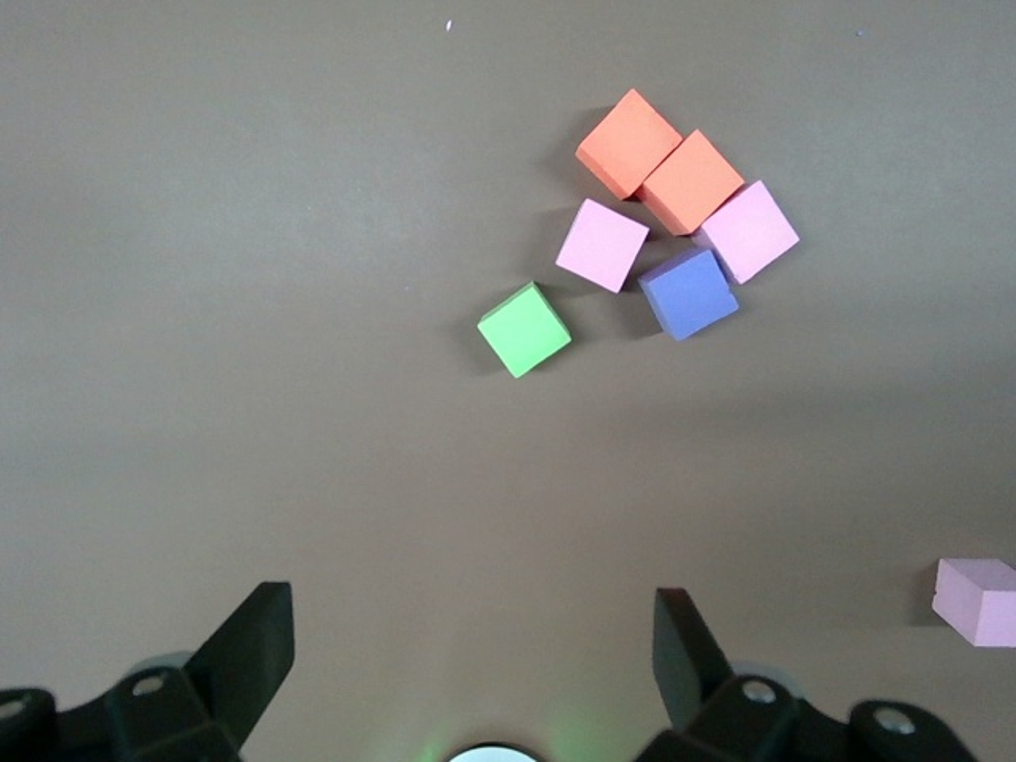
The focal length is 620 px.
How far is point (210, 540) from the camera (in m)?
0.661
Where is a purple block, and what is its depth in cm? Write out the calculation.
Location: (975, 588)
Edge pixels: (973, 559), (973, 643)
Span in pixels = 643 − 559 = 84 px
Physical span ≈ 8.4 cm
Distance from the camera = focal length × physical span ÷ span in pixels = 620 × 8.4 ÷ 84 = 62.0 cm
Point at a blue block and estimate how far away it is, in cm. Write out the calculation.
Location: (689, 294)
Edge pixels: (655, 310), (723, 276)
Span in pixels = √((723 − 655)² + (310 − 276)²) = 76 px
Physical span ≈ 6.5 cm
Distance from the camera = focal length × physical span ÷ span in pixels = 620 × 6.5 ÷ 76 = 53.0 cm
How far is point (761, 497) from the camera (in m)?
0.631
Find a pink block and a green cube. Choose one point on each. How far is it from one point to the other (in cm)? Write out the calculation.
Pink block: pixel (600, 246), depth ≈ 52.2 cm
Green cube: pixel (524, 329), depth ≈ 54.2 cm
Offset in the image plane ≈ 9.4 cm
Depth offset = 54.2 − 52.2 = 2.0 cm
Distance = √(offset in the image plane² + depth offset²) = √(9.4² + 2.0²) = 9.6 cm
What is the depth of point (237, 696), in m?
0.122
